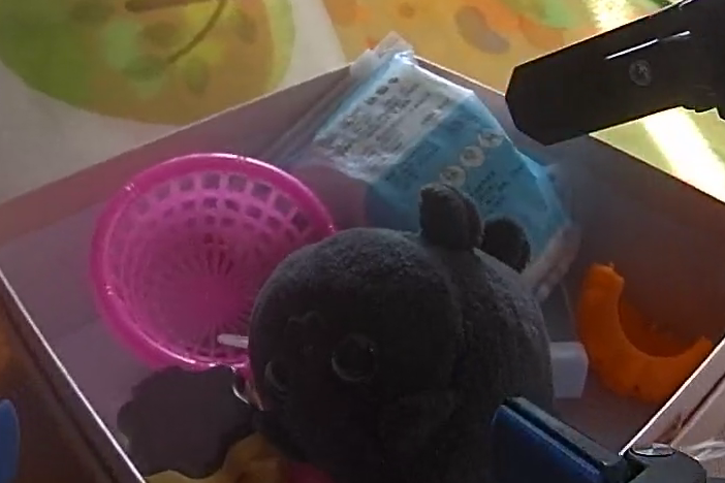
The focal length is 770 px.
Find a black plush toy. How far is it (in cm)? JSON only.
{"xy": [393, 350], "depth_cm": 16.5}
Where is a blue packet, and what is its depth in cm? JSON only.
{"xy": [444, 146], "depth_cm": 25.6}
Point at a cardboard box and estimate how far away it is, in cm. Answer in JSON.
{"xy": [715, 368], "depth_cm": 17.1}
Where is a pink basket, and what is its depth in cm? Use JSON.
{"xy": [198, 258], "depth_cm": 24.8}
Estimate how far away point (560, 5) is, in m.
0.50
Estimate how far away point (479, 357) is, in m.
0.17
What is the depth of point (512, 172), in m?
0.24
